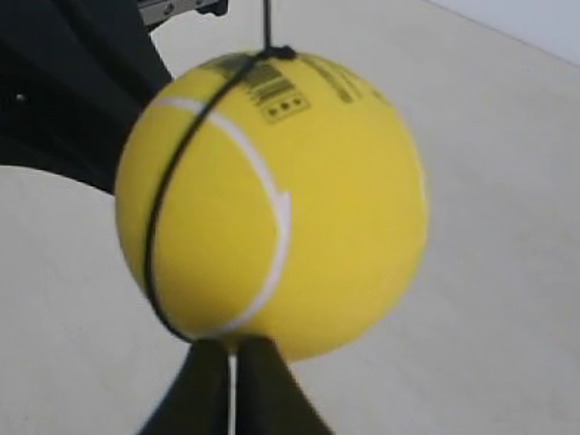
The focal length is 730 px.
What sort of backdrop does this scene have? It's a plain, pale beige-grey surface, with a lighter bluish area at the top right corner.
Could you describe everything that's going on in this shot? A bright yellow ball with a curved white line and some dark printing hangs from a black cord that also wraps around it. A black mechanical-looking part sits behind it at the upper left, and dark, blurry gripper tips poke up from the bottom edge. The background is a plain, pale surface.
What is the distance between the camera and point 8,426? Tell me briefly. Its depth is about 0.312 metres.
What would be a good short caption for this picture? Yellow ball hanging from a cord
Which one is deeper in the image, point 520,120 or the ball seen at 274,204? Tell me briefly. It would be point 520,120.
